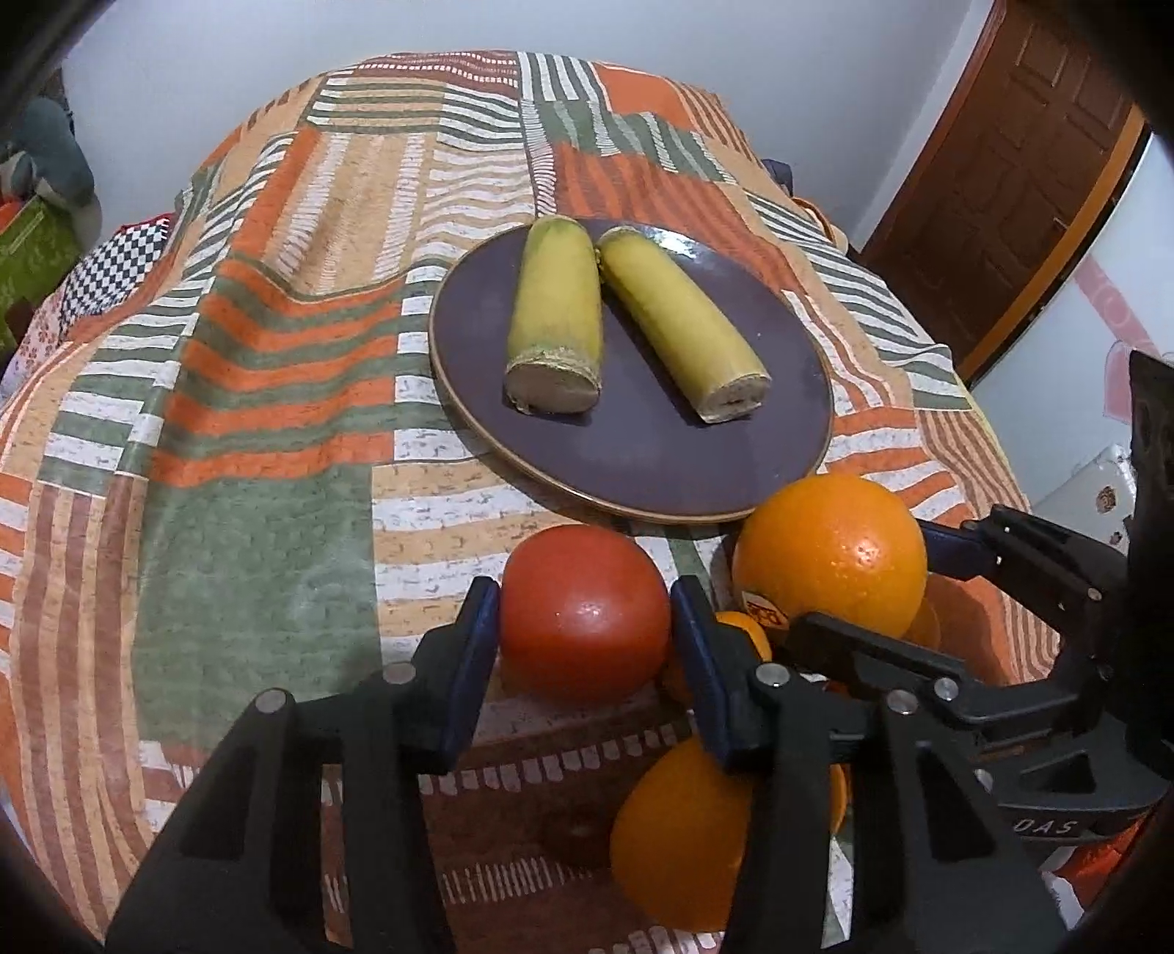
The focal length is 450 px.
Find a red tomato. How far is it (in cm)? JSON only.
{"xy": [585, 601], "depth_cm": 10.3}
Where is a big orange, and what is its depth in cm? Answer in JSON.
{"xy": [837, 544], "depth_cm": 11.1}
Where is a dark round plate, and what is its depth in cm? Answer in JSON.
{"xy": [637, 455], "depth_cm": 17.5}
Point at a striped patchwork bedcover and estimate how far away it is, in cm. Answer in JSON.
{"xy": [246, 494], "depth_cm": 13.4}
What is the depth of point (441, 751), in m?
0.063
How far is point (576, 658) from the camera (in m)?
0.099
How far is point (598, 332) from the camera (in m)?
0.169
